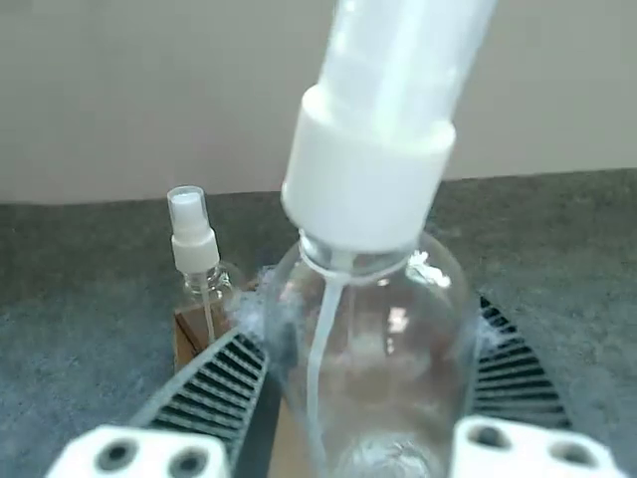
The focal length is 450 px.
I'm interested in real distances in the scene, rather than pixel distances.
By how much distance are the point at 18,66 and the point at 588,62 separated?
0.452 metres

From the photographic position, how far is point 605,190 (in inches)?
14.82

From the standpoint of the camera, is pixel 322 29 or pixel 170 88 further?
pixel 170 88

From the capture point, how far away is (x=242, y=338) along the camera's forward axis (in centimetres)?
10.9

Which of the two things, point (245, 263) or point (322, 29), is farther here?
point (245, 263)

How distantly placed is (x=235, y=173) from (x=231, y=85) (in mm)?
92

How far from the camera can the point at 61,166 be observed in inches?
17.58

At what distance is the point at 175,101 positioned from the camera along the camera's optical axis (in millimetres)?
383

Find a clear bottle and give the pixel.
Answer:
(368, 340)

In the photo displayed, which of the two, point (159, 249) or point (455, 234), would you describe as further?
point (159, 249)

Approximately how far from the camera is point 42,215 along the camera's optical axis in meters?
0.487

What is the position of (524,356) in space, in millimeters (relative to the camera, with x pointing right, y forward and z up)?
(42, 93, -24)

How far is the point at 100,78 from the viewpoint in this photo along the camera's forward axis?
0.375 m

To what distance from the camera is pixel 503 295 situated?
1.044 ft

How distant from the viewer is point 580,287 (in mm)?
313

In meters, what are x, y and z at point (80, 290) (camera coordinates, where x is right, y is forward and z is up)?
(-0.208, 0.394, -0.044)

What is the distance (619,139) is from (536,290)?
16.3 centimetres

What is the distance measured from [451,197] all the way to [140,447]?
1.202ft
